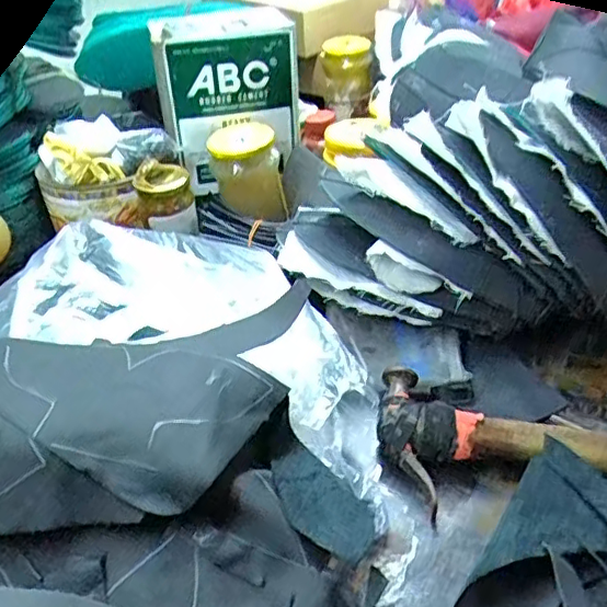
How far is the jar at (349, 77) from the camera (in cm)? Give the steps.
Endpoints: (344, 35), (348, 118)
Actual size ≈ 13.1 cm
Apparent size = √((348 - 344)² + (118 - 35)²) = 83 px
Focal length ≈ 630 px
Distance = focal length · actual size / apparent size = 630 · 13.1 / 83 = 99.4 cm
